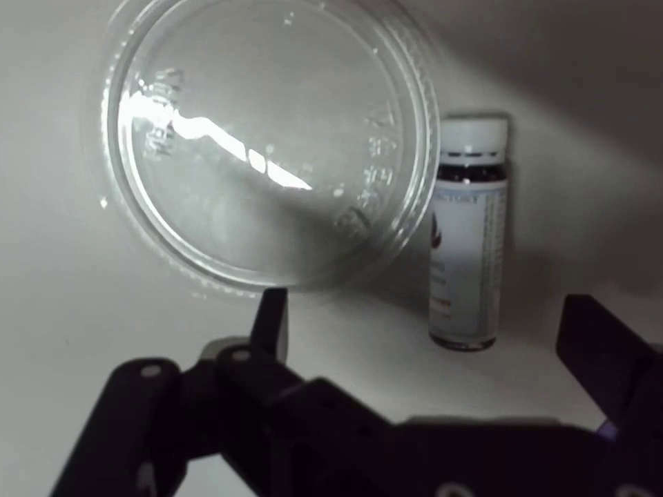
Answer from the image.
Which of the two, the surface at (197, 307) or the surface at (361, 101), is further from the camera? The surface at (197, 307).
Given the surface at (414, 230) and the surface at (286, 330), return the one closer to the camera. The surface at (286, 330).
Between the surface at (361, 101) and the surface at (445, 297), how far is it in millimeters? No need to be exact. Spell it out. Seventy-five millimetres.
Please determine how far apart the surface at (414, 230) and the surface at (203, 336) are. [millimeters] No need to be exact. Spell it out. Ninety-six millimetres.
